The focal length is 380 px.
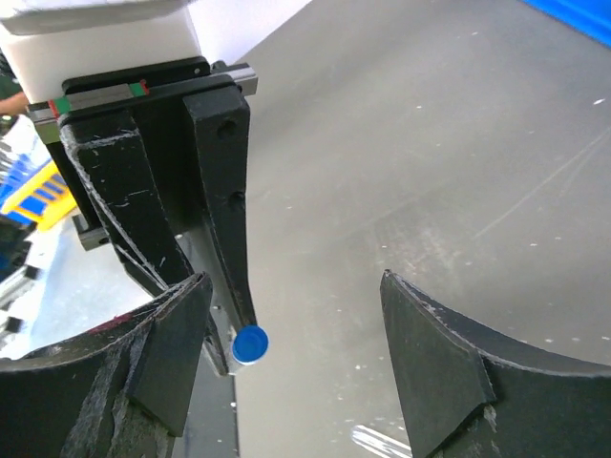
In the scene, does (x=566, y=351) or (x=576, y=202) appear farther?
(x=576, y=202)

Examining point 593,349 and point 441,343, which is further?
point 593,349

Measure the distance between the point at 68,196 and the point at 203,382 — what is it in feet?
2.255

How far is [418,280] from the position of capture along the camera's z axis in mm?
319

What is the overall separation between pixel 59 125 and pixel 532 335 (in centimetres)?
29.0

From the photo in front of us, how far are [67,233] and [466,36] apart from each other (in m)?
0.828

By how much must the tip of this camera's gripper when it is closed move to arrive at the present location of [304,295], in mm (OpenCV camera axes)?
(2, 44, 230)

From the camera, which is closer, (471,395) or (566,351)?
(471,395)

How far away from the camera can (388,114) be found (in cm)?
43.2

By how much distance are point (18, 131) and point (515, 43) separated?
145.2cm

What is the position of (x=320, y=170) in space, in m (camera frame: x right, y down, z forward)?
(0.018, -0.075, 0.453)

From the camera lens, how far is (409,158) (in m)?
0.385

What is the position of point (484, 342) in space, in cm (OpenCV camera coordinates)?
(3.9, 2.4, 8.1)

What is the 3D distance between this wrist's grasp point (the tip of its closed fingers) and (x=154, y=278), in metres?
0.058

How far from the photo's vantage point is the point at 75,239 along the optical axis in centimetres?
76.0

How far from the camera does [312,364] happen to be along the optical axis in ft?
1.108

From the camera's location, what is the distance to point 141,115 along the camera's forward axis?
0.126 meters

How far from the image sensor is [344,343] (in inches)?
12.98

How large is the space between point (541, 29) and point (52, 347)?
0.467 m

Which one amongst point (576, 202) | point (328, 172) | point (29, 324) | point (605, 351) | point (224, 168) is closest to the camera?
point (224, 168)

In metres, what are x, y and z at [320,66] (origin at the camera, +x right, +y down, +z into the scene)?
(0.023, -0.250, 0.562)

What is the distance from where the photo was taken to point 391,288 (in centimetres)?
13.1

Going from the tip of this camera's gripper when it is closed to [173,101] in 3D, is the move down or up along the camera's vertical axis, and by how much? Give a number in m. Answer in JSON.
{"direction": "up", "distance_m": 0.065}

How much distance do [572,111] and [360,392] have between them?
29.4 cm

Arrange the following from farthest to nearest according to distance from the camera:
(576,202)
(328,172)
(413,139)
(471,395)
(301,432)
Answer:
(328,172) > (413,139) > (301,432) > (576,202) > (471,395)

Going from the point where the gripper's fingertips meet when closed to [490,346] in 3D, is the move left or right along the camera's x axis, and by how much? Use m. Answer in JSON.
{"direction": "right", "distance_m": 0.043}

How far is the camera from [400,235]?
0.349 meters
